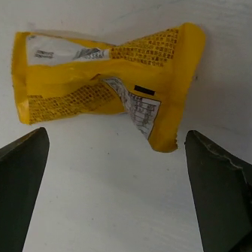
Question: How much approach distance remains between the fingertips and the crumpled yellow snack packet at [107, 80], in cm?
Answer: 2.6 cm

